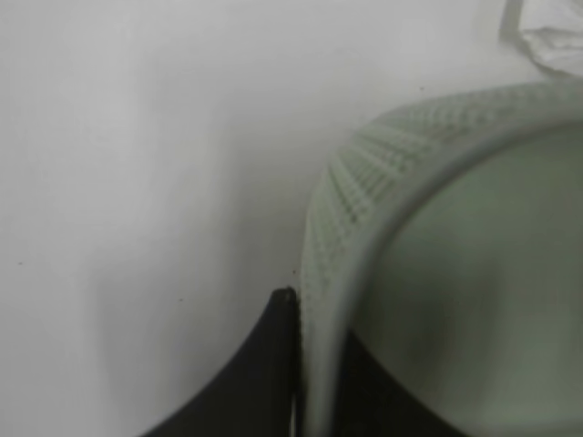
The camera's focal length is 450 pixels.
Question: Tell me the distance from the viewpoint to the surface at (521, 399). [centimetres]
Answer: 17.4 cm

Question: 7 cm: is the surface at (218, 56) farther than that from the camera? Answer yes or no.
Answer: yes

Question: Less than 32 cm between the lens and the surface at (448, 173)? Answer yes or no.
Answer: yes

Question: I'd like the distance from the camera to the surface at (311, 66). [centimetres]
Answer: 15.3 cm

Question: How far away from the viewer does the surface at (110, 236) sit in centimetres?
Answer: 15.8 cm

Question: I'd like the distance from the camera to the surface at (177, 243). [centimetres]
Answer: 16.2 cm

Question: What depth does the camera see the surface at (337, 102) at in centimetres?
Answer: 15.8 cm

Question: What's the as-the-crow-flies distance from the surface at (110, 236) to the surface at (337, 102) in centimetres?
Answer: 9.2 cm

